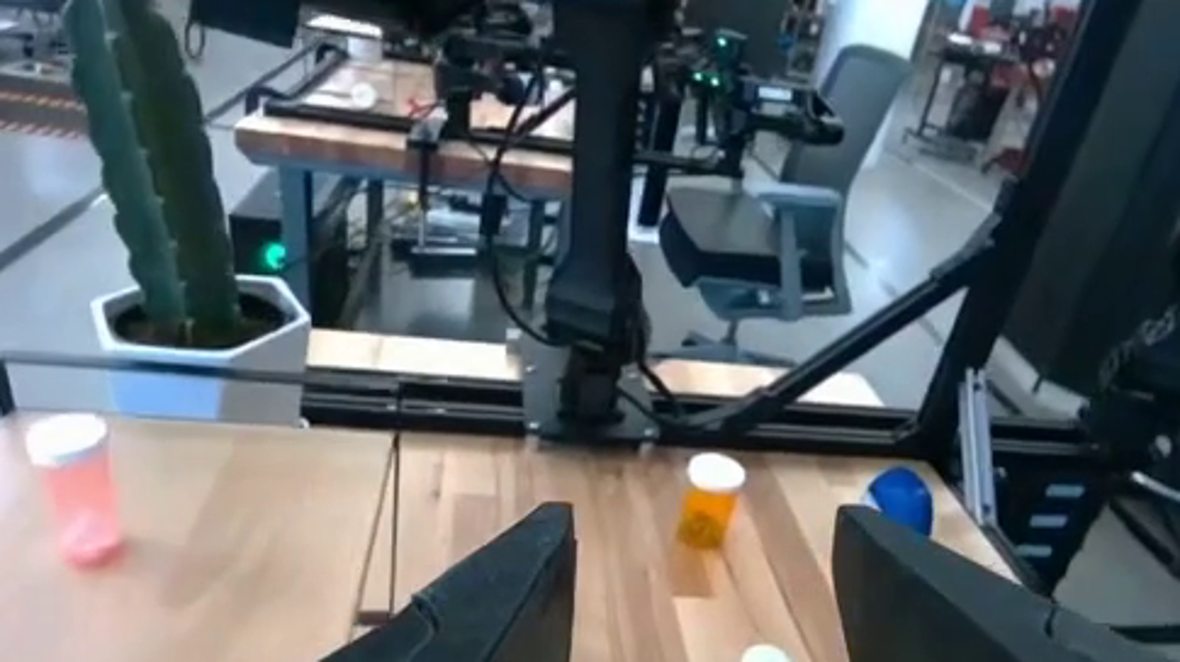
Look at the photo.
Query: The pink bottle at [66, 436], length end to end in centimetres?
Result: 6.7 centimeters
